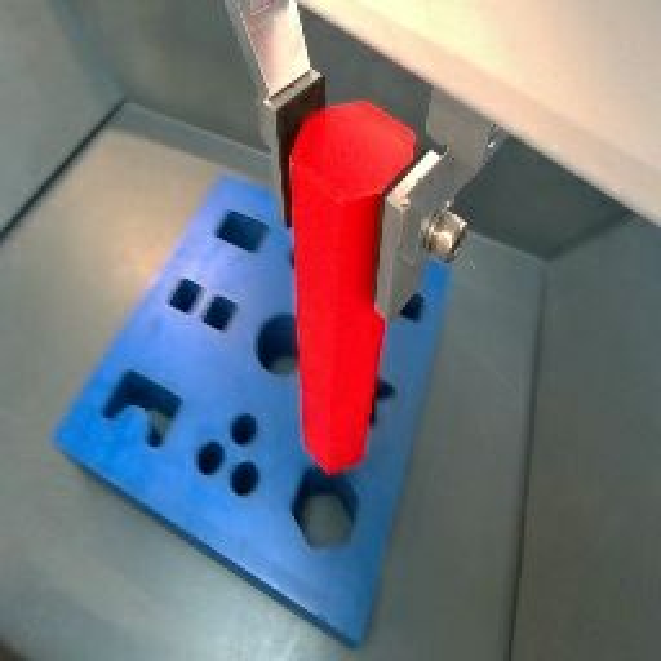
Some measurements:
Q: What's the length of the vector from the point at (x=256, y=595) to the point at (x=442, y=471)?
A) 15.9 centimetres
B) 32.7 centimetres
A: A
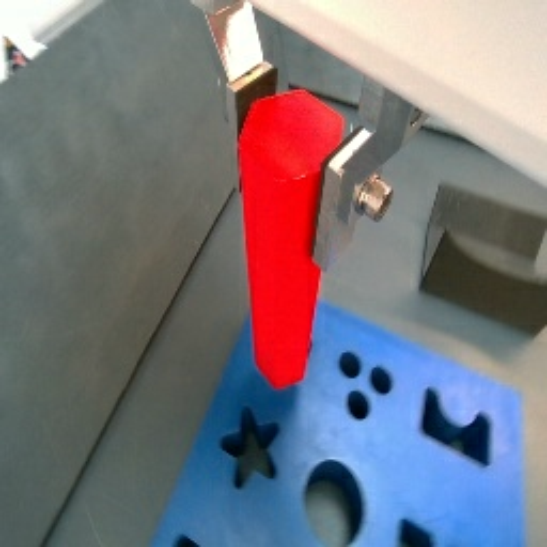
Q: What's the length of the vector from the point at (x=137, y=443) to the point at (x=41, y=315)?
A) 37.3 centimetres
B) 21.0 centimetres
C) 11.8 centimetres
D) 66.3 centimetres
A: C
